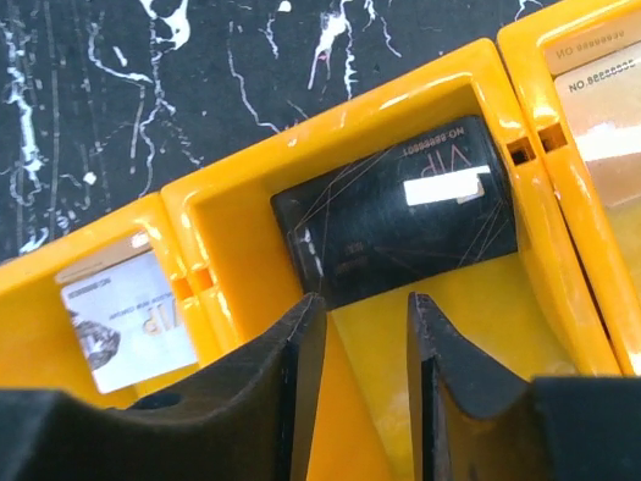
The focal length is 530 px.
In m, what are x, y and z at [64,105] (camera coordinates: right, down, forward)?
(-0.132, -0.070, 0.295)

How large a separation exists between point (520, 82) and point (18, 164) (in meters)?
0.27

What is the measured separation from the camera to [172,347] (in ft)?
0.81

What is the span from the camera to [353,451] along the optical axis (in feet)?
0.73

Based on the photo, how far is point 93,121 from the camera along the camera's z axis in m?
0.29

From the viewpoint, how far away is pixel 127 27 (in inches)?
10.90

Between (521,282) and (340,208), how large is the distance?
8.5 centimetres

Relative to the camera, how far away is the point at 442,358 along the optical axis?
0.302 ft

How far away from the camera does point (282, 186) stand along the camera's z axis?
21.5cm

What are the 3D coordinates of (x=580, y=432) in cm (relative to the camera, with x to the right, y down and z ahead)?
(1.6, 1.2, 3.1)

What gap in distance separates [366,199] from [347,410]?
92 mm

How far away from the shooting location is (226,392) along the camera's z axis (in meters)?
0.08

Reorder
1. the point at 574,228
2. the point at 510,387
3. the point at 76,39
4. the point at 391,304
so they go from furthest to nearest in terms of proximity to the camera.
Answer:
the point at 76,39
the point at 391,304
the point at 574,228
the point at 510,387

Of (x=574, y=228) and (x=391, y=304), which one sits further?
(x=391, y=304)

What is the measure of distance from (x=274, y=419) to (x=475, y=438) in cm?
5.1

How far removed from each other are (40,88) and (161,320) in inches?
5.79

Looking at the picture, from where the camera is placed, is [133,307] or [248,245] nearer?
[248,245]

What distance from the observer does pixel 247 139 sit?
10.29 inches

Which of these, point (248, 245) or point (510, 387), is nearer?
point (510, 387)

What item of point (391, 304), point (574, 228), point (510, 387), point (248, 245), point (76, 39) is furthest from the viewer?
point (76, 39)

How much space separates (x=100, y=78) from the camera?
28.5 cm

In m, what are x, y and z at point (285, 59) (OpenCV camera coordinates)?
(-0.016, -0.084, 0.250)

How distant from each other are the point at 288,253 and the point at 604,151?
0.440 ft
